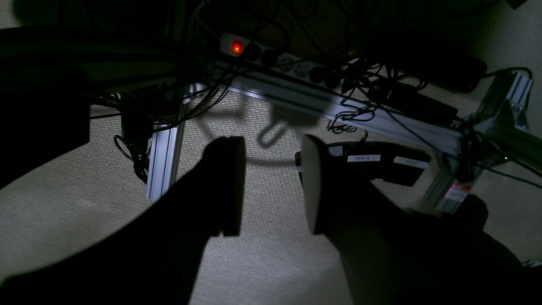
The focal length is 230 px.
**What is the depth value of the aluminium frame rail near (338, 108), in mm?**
576 millimeters

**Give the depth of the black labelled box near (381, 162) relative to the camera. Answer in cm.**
63.9 centimeters

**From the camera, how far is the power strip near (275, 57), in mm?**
558 millimeters

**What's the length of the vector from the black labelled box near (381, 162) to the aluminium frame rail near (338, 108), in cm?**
20.4 centimeters

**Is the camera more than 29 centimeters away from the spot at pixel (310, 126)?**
yes

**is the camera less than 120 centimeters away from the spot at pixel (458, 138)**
yes

